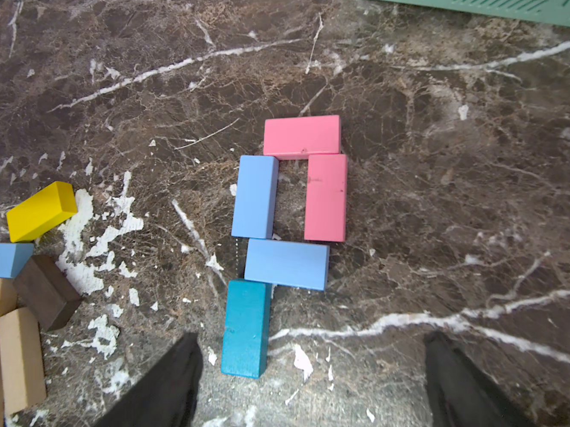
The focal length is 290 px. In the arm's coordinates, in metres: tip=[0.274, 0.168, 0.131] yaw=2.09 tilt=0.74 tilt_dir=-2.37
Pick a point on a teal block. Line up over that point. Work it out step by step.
Teal block: pixel (246, 327)
Going straight down, the gripper lands at: (348, 302)
Error right in the picture ~ -0.072 m
Error up in the picture ~ -0.017 m
Picture right, in the arm's axes = (cos(yaw), sin(yaw)) = (cos(2.09), sin(2.09)) = (-0.496, 0.868)
Picture up, in the arm's axes = (-sin(yaw), cos(yaw)) = (-0.868, -0.496)
Move = error right * picture right + error up * picture up = -0.072 * (-0.496, 0.868) + (-0.017) * (-0.868, -0.496) = (0.050, -0.054) m
Goal = tip + move = (0.274, 0.168) + (0.050, -0.054) = (0.324, 0.114) m
Distance to move = sqrt(0.050**2 + (-0.054)**2) = 0.074 m
Lined up before moving (within 0.02 m)? 0.074 >= 0.02, so no
